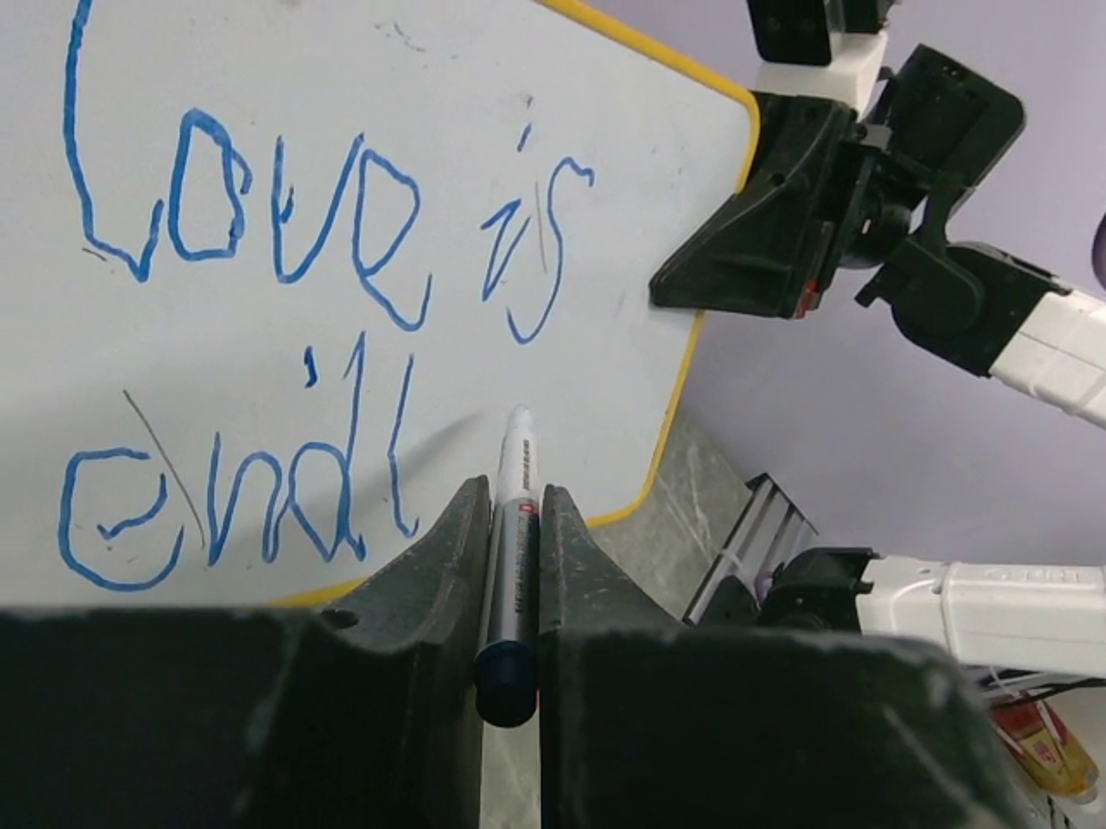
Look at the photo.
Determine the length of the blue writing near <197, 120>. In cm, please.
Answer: 3.4 cm
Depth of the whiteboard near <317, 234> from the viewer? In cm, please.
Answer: 19.1 cm
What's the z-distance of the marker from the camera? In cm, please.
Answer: 9.2 cm
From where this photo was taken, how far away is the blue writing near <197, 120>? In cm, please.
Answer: 16.1 cm
